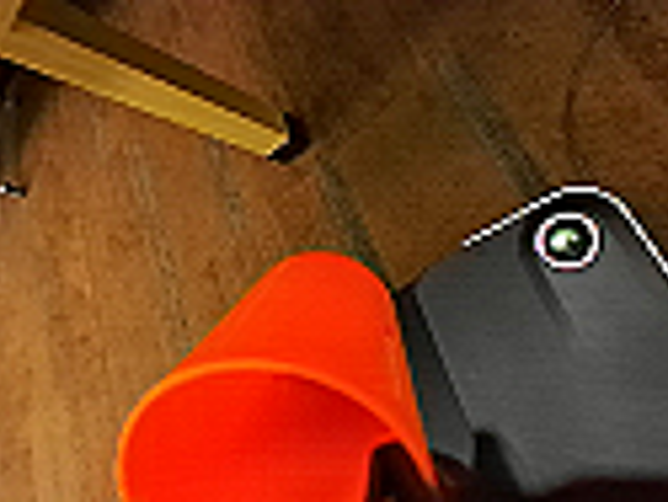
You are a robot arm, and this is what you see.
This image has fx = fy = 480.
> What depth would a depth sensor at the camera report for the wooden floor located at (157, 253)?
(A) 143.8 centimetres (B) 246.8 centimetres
A
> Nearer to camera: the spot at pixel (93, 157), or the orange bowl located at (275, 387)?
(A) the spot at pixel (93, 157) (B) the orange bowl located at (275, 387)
B
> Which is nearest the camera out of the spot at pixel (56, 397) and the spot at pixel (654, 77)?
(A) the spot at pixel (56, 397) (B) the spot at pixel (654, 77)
B
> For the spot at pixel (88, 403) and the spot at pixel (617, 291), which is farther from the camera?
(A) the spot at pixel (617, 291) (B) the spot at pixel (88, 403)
B
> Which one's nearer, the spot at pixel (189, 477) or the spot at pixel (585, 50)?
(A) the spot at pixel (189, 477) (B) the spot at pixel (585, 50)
A
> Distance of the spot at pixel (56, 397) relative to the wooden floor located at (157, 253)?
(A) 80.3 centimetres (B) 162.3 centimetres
A
